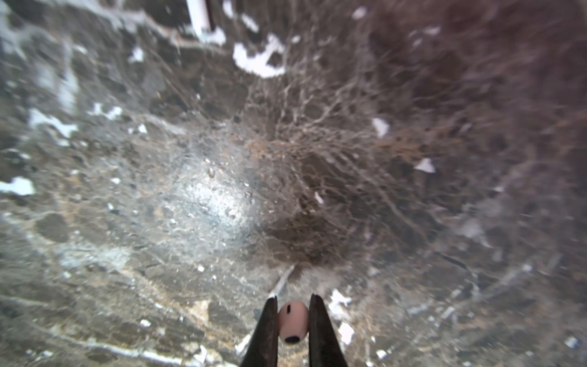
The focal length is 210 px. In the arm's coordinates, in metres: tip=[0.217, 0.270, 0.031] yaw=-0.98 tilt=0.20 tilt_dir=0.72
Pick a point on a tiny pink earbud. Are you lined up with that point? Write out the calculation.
Tiny pink earbud: pixel (293, 323)
Going straight down, the gripper lands at: (288, 307)
Gap right in the image ≈ 0.002 m
Gap up in the image ≈ 0.003 m
Image right, in the arm's axes = (cos(yaw), sin(yaw)) = (cos(-0.98), sin(-0.98)) = (0.557, -0.830)
Image up, in the arm's axes = (-sin(yaw), cos(yaw)) = (0.830, 0.557)
Move = gap right × image right + gap up × image up = 0.002 × (0.557, -0.830) + 0.003 × (0.830, 0.557) = (0.004, 0.000) m
Goal = tip + move = (0.217, 0.270) + (0.004, 0.000) = (0.221, 0.270) m
Length of the move = √(0.004² + 0.000²) = 0.004 m
Lined up (within 0.02 m)? 0.004 < 0.02, so yes
